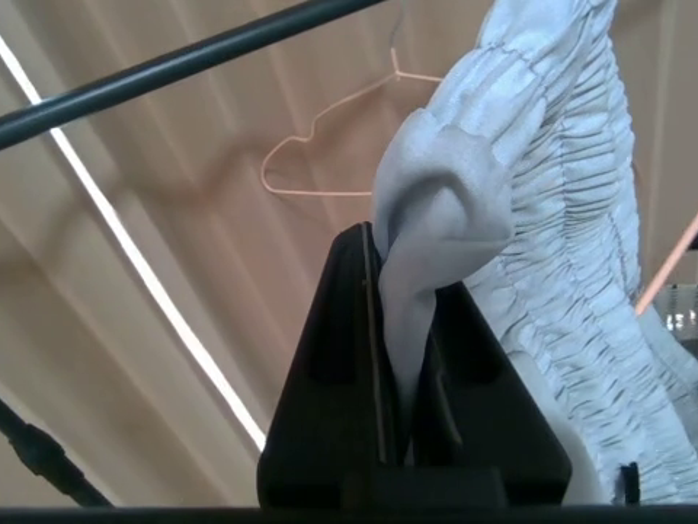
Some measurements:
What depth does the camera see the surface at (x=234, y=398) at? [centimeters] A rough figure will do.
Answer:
I'd say 74 cm.
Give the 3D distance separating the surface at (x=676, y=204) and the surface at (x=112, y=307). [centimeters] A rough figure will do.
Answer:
About 113 cm apart.
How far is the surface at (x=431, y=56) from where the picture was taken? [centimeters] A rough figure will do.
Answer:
Estimated at 68 cm.
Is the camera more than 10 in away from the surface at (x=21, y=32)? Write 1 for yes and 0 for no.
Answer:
1
